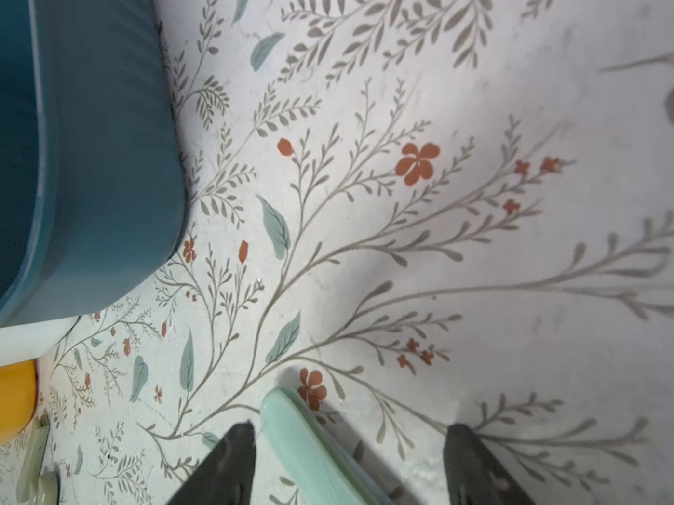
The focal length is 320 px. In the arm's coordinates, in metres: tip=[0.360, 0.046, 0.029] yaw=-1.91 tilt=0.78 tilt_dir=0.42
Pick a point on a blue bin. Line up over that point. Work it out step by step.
Blue bin: at (72, 187)
Spot straight below the gripper: (385, 420)
Error right in the picture ~ -0.106 m
Error up in the picture ~ 0.079 m
Picture right, in the arm's axes = (cos(yaw), sin(yaw)) = (cos(-1.91), sin(-1.91)) = (-0.333, -0.943)
Picture up, in the arm's axes = (-sin(yaw), cos(yaw)) = (0.943, -0.333)
Move = error right * picture right + error up * picture up = -0.106 * (-0.333, -0.943) + 0.079 * (0.943, -0.333) = (0.110, 0.074) m
Target = tip + move = (0.360, 0.046) + (0.110, 0.074) = (0.470, 0.120) m
Distance to move = sqrt(0.110**2 + 0.074**2) = 0.133 m
Already lined up (within 0.02 m)? 0.133 >= 0.02, so no
